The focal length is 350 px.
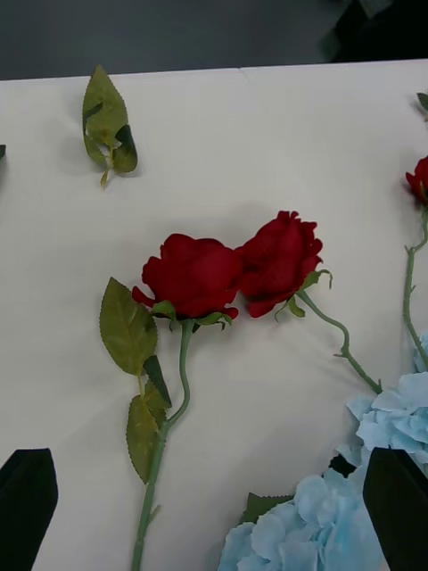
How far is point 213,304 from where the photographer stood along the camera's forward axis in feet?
0.817

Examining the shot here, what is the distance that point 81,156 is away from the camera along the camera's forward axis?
0.315 metres

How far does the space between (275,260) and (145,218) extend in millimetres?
125

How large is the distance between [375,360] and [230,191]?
0.236 m

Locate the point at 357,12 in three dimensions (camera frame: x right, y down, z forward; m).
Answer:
(0.790, -1.493, 1.885)

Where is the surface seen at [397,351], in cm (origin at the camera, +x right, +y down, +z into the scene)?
(20.5, 7.2, 38.4)

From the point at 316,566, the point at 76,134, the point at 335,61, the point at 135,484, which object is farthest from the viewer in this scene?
the point at 335,61

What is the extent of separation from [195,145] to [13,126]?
0.557ft

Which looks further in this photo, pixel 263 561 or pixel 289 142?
pixel 289 142

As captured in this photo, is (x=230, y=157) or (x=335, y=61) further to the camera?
(x=335, y=61)

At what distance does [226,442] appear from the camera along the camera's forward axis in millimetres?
282

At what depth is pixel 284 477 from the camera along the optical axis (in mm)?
291

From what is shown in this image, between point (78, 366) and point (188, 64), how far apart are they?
159.1 centimetres

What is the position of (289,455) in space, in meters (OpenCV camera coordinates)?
(0.066, 0.146, 0.299)

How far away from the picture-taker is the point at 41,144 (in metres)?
0.305

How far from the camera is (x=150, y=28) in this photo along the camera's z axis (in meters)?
1.456

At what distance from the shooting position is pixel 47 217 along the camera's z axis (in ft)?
0.938

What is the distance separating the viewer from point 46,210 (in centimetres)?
28.8

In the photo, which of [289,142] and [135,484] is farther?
[289,142]

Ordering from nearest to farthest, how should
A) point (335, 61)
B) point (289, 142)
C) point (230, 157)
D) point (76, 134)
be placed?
point (76, 134) → point (230, 157) → point (289, 142) → point (335, 61)

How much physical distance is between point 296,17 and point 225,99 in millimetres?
2032

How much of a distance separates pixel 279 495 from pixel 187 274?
0.649ft

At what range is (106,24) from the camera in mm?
1367
